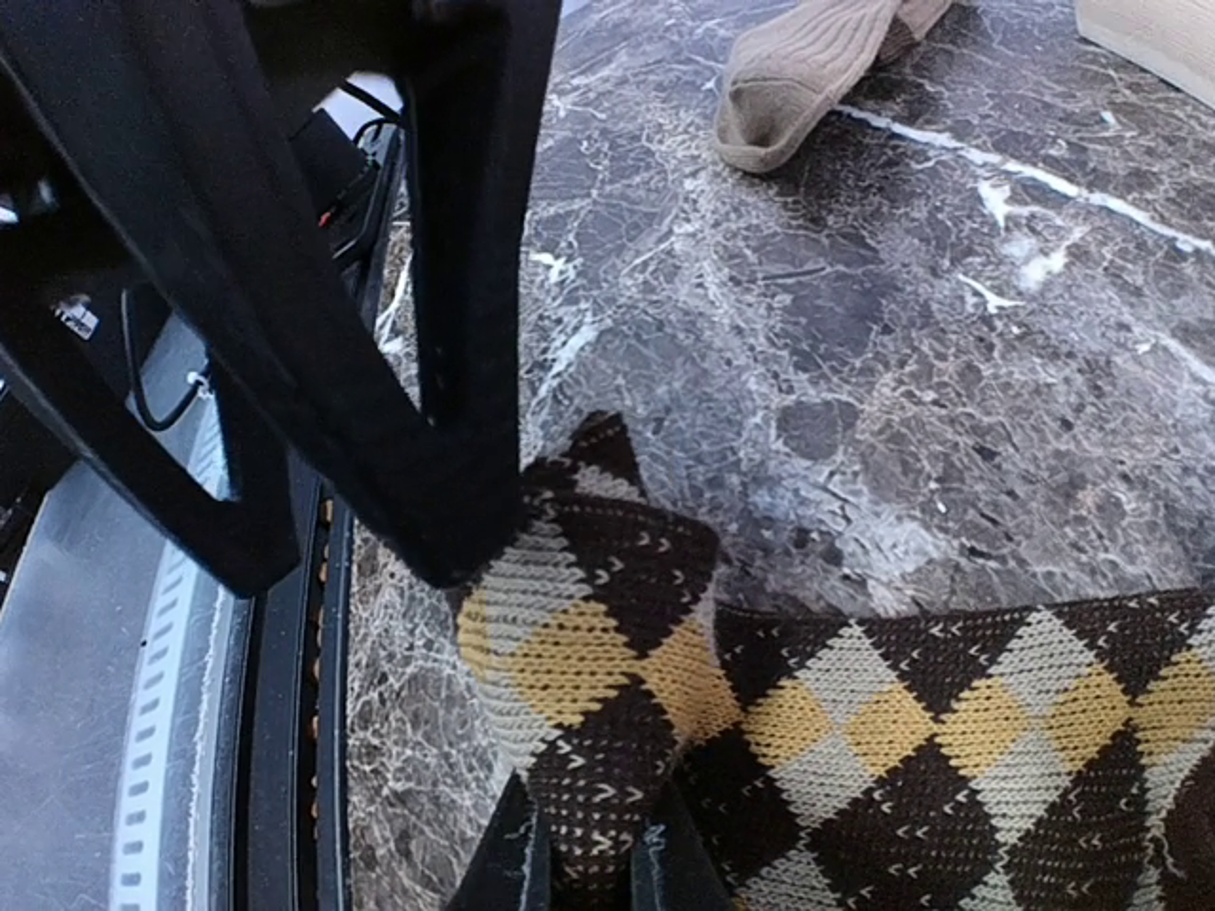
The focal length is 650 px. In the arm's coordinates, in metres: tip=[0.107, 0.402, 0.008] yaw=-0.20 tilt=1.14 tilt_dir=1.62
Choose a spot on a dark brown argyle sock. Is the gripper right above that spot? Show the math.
Dark brown argyle sock: at (629, 646)
Going straight down, the gripper lands at: (592, 786)
Error right in the picture ~ 0.019 m
Error up in the picture ~ 0.014 m
Picture right, in the arm's axes = (cos(yaw), sin(yaw)) = (cos(-0.20), sin(-0.20)) = (0.980, -0.199)
Picture up, in the arm's axes = (-sin(yaw), cos(yaw)) = (0.199, 0.980)
Move = error right * picture right + error up * picture up = 0.019 * (0.980, -0.199) + 0.014 * (0.199, 0.980) = (0.021, 0.010) m
Target = tip + move = (0.107, 0.402) + (0.021, 0.010) = (0.128, 0.412) m
Distance to move = sqrt(0.021**2 + 0.010**2) = 0.023 m
Lined up (within 0.02 m)? 0.023 >= 0.02, so no
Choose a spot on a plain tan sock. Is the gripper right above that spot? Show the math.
Plain tan sock: at (807, 67)
Going straight down, the gripper lands at: (592, 786)
Error right in the picture ~ 0.076 m
Error up in the picture ~ 0.172 m
Picture right, in the arm's axes = (cos(yaw), sin(yaw)) = (cos(-0.20), sin(-0.20)) = (0.980, -0.199)
Picture up, in the arm's axes = (-sin(yaw), cos(yaw)) = (0.199, 0.980)
Move = error right * picture right + error up * picture up = 0.076 * (0.980, -0.199) + 0.172 * (0.199, 0.980) = (0.109, 0.153) m
Target = tip + move = (0.107, 0.402) + (0.109, 0.153) = (0.216, 0.555) m
Distance to move = sqrt(0.109**2 + 0.153**2) = 0.188 m
Lined up (within 0.02 m)? 0.188 >= 0.02, so no
